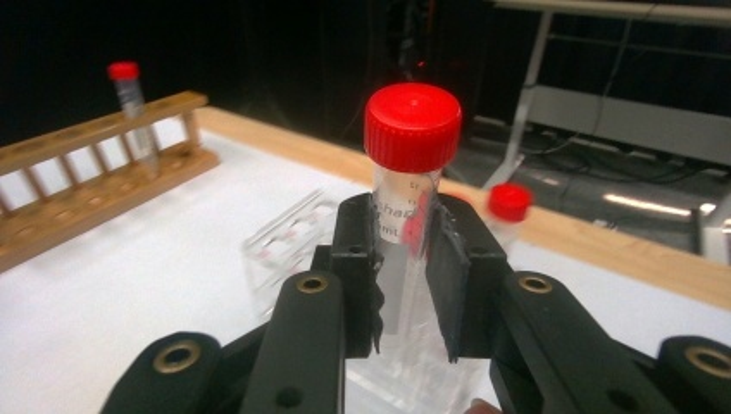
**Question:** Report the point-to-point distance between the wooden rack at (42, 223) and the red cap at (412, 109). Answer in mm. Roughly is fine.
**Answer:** 411 mm

